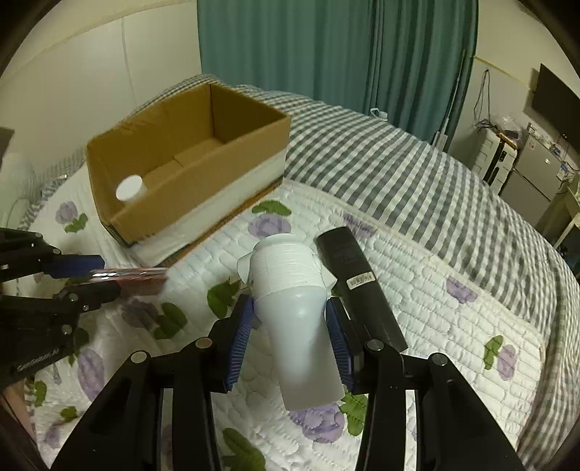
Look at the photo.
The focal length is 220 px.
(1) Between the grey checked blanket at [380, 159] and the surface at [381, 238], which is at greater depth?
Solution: The grey checked blanket at [380, 159]
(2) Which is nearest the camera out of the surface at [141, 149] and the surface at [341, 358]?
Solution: The surface at [341, 358]
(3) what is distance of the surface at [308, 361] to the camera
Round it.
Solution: 10 cm
